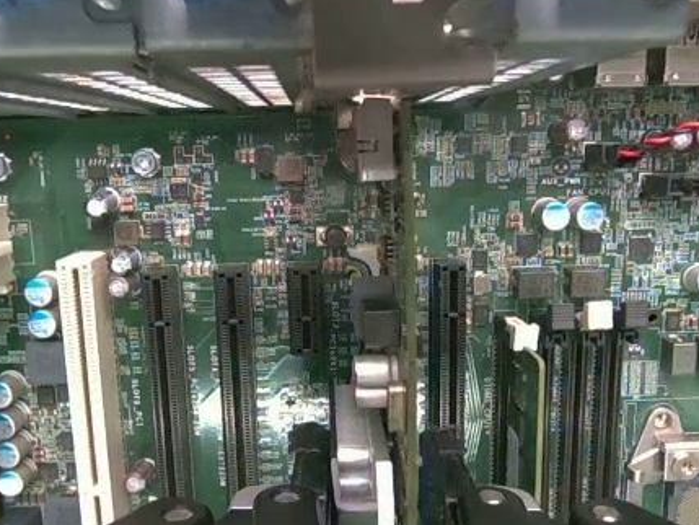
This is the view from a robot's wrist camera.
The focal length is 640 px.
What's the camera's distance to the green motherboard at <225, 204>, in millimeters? roughly 182 millimeters
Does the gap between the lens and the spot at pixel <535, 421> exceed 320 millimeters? no
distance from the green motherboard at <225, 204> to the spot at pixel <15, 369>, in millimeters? roughly 80 millimeters
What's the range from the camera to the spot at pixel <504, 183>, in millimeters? roughly 185 millimeters
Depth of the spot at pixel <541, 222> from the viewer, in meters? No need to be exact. roughly 0.19 meters
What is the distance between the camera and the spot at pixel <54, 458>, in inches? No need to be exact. roughly 8 inches
